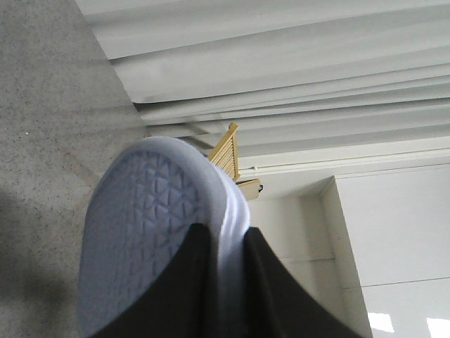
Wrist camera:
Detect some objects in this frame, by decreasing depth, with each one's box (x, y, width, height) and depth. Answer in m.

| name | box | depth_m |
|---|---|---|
| white cabinet | [336, 168, 114, 118] | 1.549 |
| wooden chair | [207, 123, 33, 59] | 1.076 |

